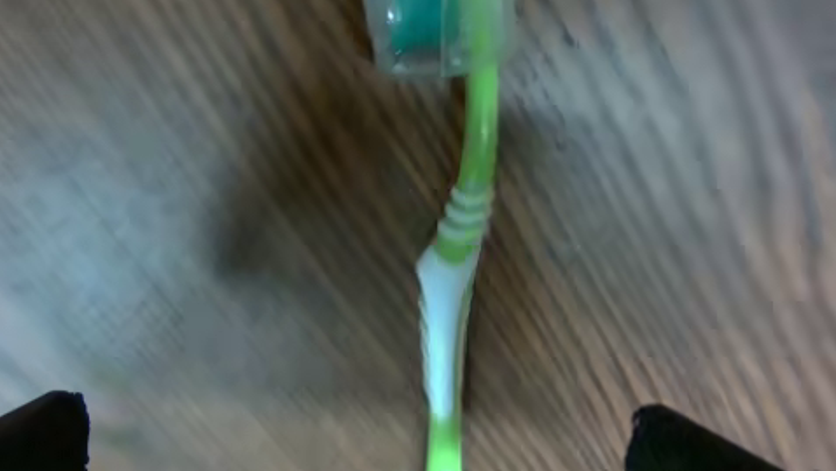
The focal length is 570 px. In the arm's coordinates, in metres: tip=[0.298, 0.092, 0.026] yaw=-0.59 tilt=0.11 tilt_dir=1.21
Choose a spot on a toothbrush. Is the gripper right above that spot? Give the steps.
Toothbrush: at (448, 260)
Going straight down, the gripper lands at: (354, 329)
Gap right in the picture ≈ 0.018 m
Gap up in the picture ≈ 0.022 m
Picture right, in the arm's axes = (cos(yaw), sin(yaw)) = (cos(-0.59), sin(-0.59)) = (0.831, -0.556)
Picture up, in the arm's axes = (-sin(yaw), cos(yaw)) = (0.556, 0.831)
Move = gap right * picture right + gap up * picture up = 0.018 * (0.831, -0.556) + 0.022 * (0.556, 0.831) = (0.027, 0.008) m
New position = tip + move = (0.298, 0.092) + (0.027, 0.008) = (0.325, 0.100) m
Distance to move = sqrt(0.027^2 + 0.008^2) = 0.028 m
Lined up (within 0.02 m)? 0.028 >= 0.02, so no
